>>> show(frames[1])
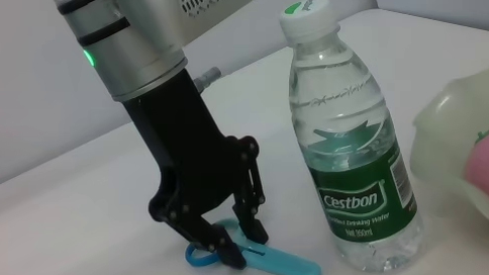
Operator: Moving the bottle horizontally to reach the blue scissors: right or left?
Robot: left
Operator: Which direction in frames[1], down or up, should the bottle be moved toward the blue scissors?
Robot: down
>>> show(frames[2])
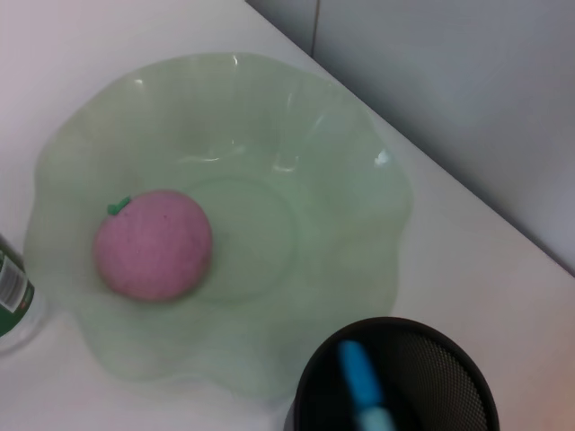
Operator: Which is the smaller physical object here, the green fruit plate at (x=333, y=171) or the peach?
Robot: the peach
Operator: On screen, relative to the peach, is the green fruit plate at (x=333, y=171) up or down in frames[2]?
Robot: up
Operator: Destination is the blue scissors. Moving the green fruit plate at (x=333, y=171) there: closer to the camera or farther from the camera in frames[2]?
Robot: closer
